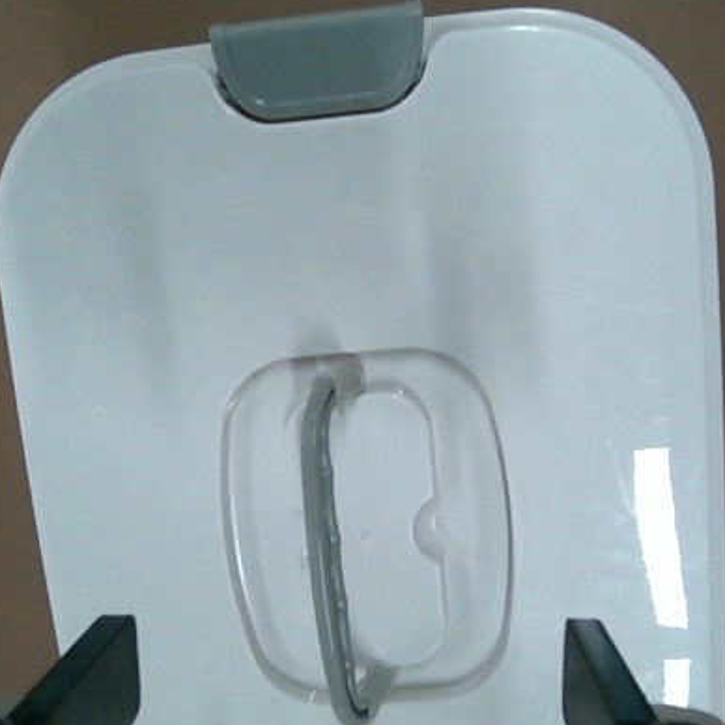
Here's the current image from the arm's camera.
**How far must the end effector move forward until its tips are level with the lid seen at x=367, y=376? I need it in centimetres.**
7.6

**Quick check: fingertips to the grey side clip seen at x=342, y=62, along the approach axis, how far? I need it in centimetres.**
6.5

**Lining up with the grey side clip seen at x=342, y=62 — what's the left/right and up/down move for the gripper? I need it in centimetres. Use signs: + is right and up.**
(-0.6, 15.3)

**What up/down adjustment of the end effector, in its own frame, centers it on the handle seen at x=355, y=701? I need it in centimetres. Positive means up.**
-4.5

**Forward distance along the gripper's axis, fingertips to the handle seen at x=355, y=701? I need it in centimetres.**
6.2

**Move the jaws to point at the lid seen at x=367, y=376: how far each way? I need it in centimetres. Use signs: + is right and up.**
(0.1, 5.8)

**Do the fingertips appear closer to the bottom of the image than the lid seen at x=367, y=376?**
yes

